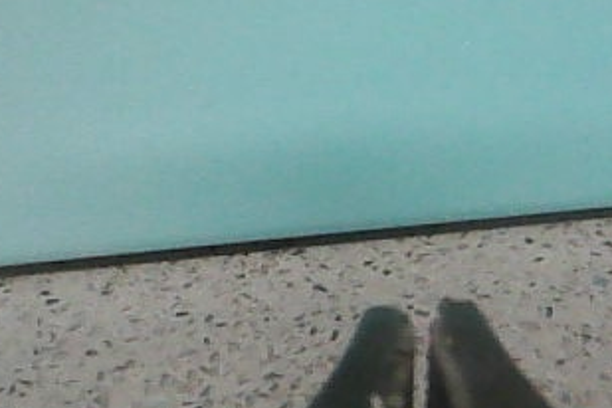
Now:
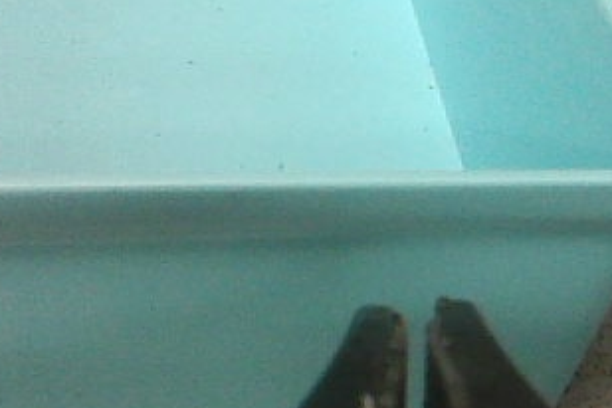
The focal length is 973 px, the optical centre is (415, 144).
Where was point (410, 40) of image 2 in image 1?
out of view
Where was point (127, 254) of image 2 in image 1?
out of view
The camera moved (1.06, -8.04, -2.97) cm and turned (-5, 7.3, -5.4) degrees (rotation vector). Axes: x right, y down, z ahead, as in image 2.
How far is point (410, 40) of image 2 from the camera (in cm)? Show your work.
Match in image 1: out of view, so can't triangulate
Depth ≈ 38.4 cm
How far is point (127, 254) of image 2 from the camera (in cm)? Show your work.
Match in image 1: out of view, so can't triangulate
Depth ≈ 17.3 cm
